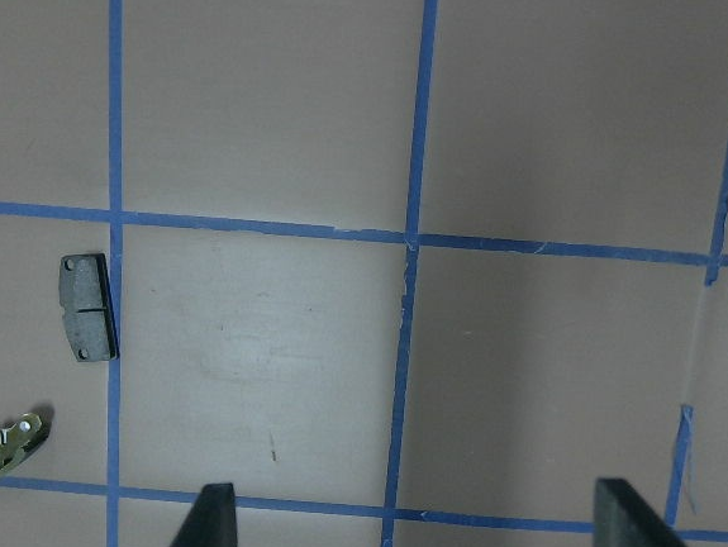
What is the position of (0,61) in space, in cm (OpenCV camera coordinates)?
(-28.6, -16.7, 46.2)

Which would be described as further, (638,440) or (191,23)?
(638,440)

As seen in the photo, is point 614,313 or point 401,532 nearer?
point 614,313

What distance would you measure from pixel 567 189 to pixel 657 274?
0.333 ft

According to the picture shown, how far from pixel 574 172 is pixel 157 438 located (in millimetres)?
410

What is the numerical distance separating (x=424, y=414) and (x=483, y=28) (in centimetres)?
31.2

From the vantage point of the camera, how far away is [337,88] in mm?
458

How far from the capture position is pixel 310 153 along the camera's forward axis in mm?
466

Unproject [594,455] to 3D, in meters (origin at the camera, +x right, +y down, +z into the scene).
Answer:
(0.196, 0.154, 0.495)

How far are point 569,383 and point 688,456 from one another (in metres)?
0.12

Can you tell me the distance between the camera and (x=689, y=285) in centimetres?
47.2

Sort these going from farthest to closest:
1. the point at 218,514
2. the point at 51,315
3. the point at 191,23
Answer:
the point at 51,315 > the point at 191,23 > the point at 218,514

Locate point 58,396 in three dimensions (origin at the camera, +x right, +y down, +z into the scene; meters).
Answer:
(-0.260, 0.105, 0.500)

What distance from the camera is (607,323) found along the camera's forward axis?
1.570ft

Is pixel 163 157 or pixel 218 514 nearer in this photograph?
pixel 218 514

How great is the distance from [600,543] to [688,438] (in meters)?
0.42

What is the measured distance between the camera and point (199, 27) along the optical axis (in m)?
0.45

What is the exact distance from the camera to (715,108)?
0.45 m

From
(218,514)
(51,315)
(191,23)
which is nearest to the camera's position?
(218,514)

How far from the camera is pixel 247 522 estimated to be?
51.1 centimetres

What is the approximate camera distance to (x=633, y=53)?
44.8 cm

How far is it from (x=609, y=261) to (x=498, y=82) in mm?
168

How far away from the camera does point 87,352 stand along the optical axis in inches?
19.07
